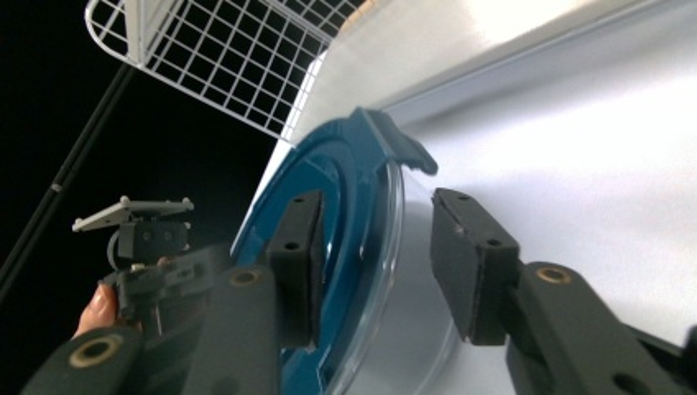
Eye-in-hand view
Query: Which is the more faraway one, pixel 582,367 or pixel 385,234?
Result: pixel 385,234
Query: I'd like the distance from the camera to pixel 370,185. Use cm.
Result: 11
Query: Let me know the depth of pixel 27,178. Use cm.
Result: 102
